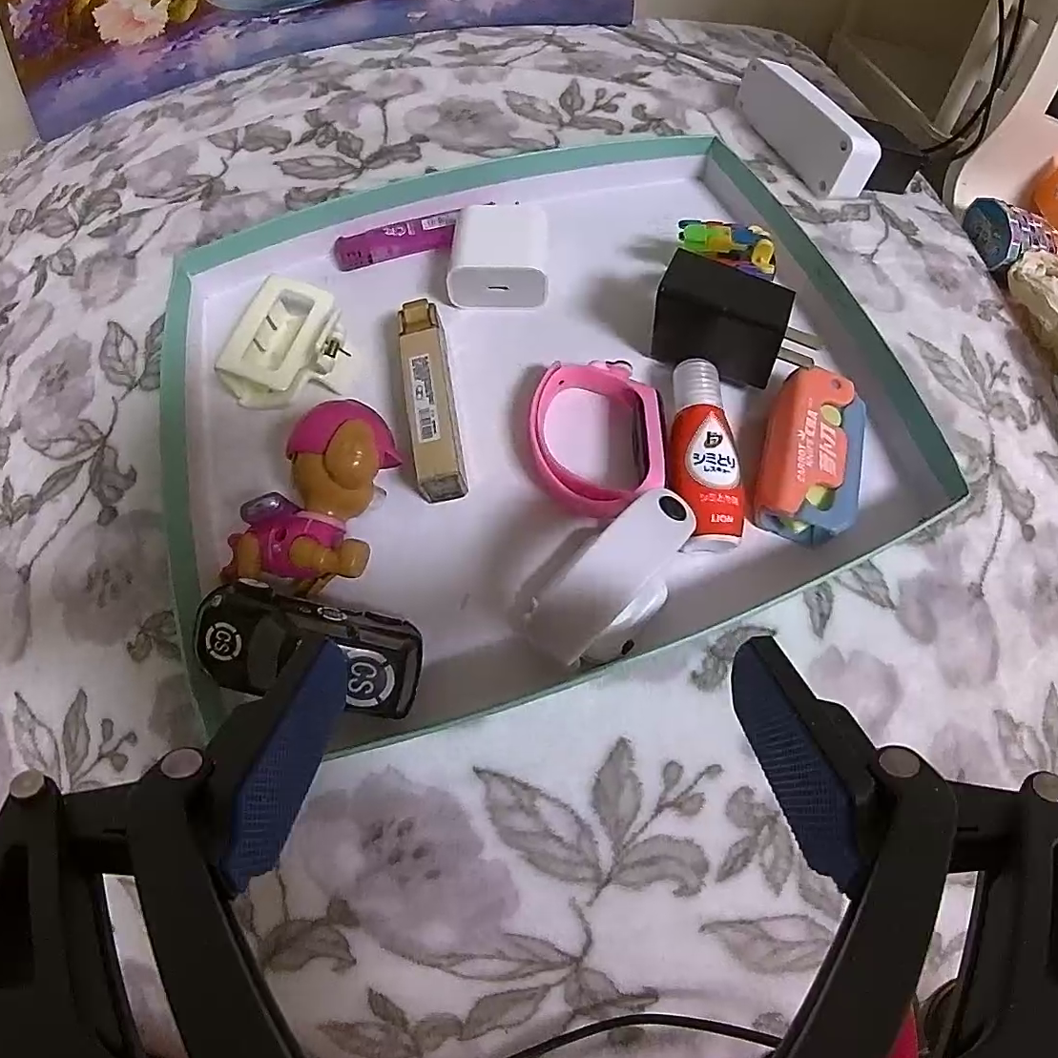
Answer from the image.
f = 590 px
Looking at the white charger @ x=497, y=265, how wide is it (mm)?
I'd put it at 39 millimetres.
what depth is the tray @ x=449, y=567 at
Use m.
0.203 metres from the camera.
